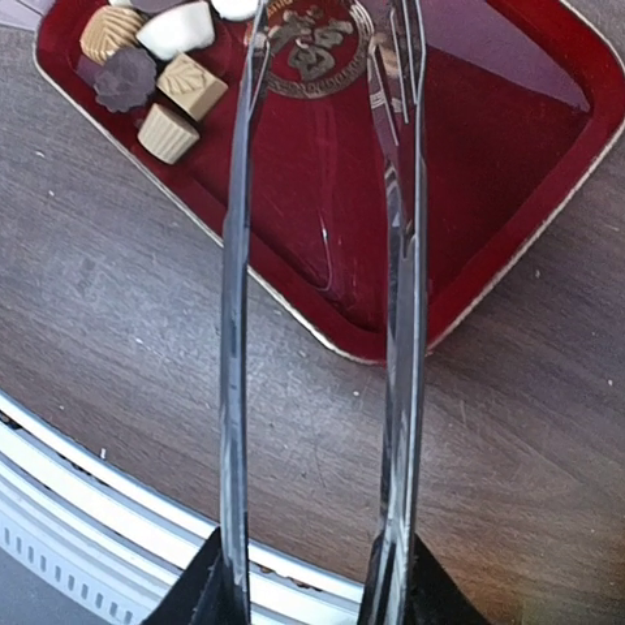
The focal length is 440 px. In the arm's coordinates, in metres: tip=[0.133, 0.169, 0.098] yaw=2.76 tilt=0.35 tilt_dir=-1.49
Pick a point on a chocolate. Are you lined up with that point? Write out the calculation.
Chocolate: pixel (124, 83)
Going straight down, the gripper lands at: (347, 417)
Error right in the image ≈ -0.086 m
Error up in the image ≈ 0.142 m
Image right, in the arm's axes = (cos(yaw), sin(yaw)) = (cos(2.76), sin(2.76)) = (-0.928, 0.372)
Image up, in the arm's axes = (-sin(yaw), cos(yaw)) = (-0.372, -0.928)
Move = error right × image right + error up × image up = -0.086 × (-0.928, 0.372) + 0.142 × (-0.372, -0.928) = (0.027, -0.164) m
Goal = tip + move = (0.133, 0.169) + (0.027, -0.164) = (0.160, 0.005) m
Length of the move = √(0.027² + (-0.164)²) = 0.166 m
Lined up (within 0.02 m)? 0.166 ≥ 0.02, so no
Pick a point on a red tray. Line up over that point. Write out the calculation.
Red tray: pixel (529, 87)
Going straight down, the gripper lands at: (347, 417)
Error right in the image ≈ 0.080 m
Error up in the image ≈ 0.138 m
Image right, in the arm's axes = (cos(yaw), sin(yaw)) = (cos(2.76), sin(2.76)) = (-0.928, 0.372)
Image up, in the arm's axes = (-sin(yaw), cos(yaw)) = (-0.372, -0.928)
Move = error right × image right + error up × image up = 0.080 × (-0.928, 0.372) + 0.138 × (-0.372, -0.928) = (-0.126, -0.098) m
Goal = tip + move = (0.133, 0.169) + (-0.126, -0.098) = (0.007, 0.071) m
Length of the move = √((-0.126)² + (-0.098)²) = 0.160 m
Lined up before moving (within 0.02 m)? 0.160 ≥ 0.02, so no
